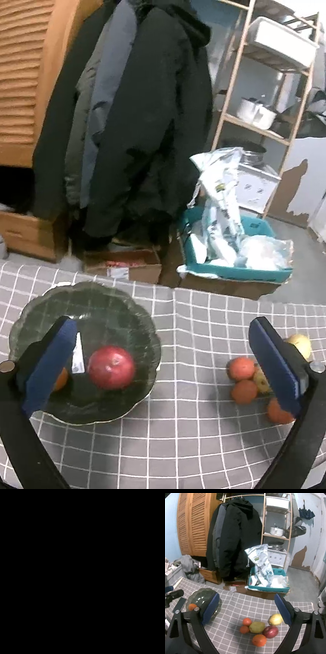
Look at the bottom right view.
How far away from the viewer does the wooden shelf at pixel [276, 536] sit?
I'd estimate 65.6 cm.
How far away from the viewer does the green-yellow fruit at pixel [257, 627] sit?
I'd estimate 27.6 cm.
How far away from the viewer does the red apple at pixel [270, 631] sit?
I'd estimate 24.8 cm.
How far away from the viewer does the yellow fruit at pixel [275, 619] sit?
I'd estimate 30.2 cm.
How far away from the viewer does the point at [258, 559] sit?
I'd estimate 57.9 cm.
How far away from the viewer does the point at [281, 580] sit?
I'd estimate 58.3 cm.
